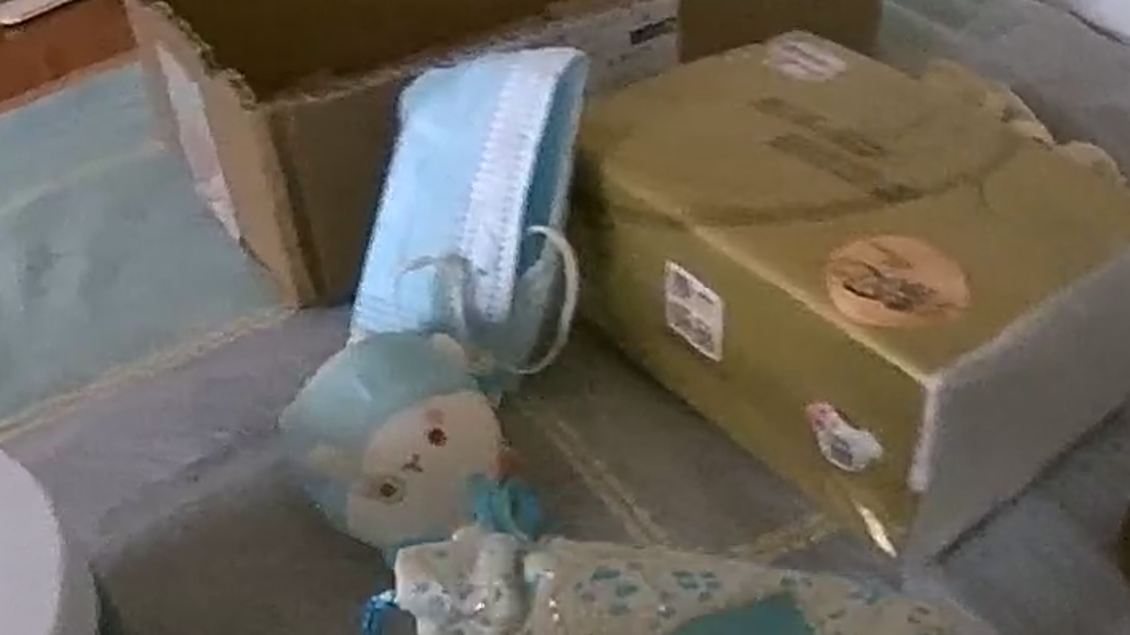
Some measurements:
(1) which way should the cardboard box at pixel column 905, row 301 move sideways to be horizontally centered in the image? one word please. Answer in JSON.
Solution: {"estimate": "left"}
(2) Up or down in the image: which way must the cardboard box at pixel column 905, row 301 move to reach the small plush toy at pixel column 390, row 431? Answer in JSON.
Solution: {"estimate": "down"}
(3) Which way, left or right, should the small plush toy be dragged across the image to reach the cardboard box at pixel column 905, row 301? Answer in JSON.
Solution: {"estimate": "right"}
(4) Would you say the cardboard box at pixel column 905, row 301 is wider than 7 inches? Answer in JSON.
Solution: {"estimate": false}
